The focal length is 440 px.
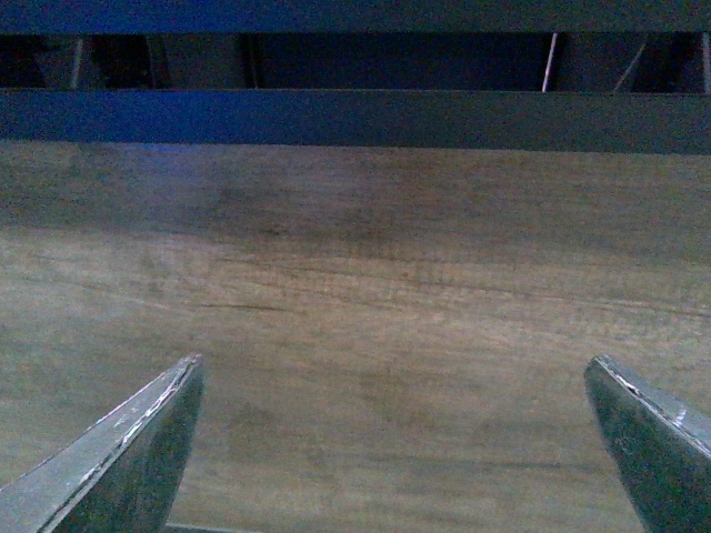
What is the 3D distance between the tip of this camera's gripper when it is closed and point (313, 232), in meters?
0.186

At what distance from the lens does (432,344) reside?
296mm

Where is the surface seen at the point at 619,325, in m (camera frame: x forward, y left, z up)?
(0.273, -0.164, -0.034)

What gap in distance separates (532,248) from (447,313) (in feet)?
0.217

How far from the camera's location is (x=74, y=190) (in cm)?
28.5

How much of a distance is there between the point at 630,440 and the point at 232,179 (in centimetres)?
24.4

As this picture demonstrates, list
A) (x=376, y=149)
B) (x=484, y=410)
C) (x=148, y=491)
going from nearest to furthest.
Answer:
(x=148, y=491)
(x=376, y=149)
(x=484, y=410)

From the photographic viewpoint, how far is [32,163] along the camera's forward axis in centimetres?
28.2

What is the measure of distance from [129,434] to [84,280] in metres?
0.281

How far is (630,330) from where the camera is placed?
27.3 cm

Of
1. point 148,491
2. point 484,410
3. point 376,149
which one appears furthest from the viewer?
point 484,410

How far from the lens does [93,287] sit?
0.308 meters

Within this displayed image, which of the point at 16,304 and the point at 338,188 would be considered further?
the point at 16,304

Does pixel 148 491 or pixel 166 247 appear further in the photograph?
pixel 166 247

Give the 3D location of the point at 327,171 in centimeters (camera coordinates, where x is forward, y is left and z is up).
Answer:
(26.4, 1.7, 6.0)

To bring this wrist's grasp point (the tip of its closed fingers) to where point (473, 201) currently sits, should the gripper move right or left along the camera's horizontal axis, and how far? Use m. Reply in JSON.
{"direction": "right", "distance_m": 0.061}

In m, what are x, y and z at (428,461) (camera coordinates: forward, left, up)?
(0.344, -0.057, -0.148)

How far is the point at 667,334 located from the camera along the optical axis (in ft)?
0.888

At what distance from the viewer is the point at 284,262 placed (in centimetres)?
28.6

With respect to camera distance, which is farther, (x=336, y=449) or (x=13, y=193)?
(x=336, y=449)

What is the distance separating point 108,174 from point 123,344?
0.123 m

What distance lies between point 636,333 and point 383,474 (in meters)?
0.214

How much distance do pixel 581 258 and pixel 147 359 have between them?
0.995 ft

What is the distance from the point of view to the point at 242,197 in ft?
0.902

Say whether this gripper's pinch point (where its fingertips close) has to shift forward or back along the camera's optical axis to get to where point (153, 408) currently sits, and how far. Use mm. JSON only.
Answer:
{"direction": "back", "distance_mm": 21}

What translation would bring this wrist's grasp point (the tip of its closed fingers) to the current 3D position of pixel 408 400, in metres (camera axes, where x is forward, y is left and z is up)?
(0.220, -0.030, -0.070)

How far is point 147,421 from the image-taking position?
7.7cm
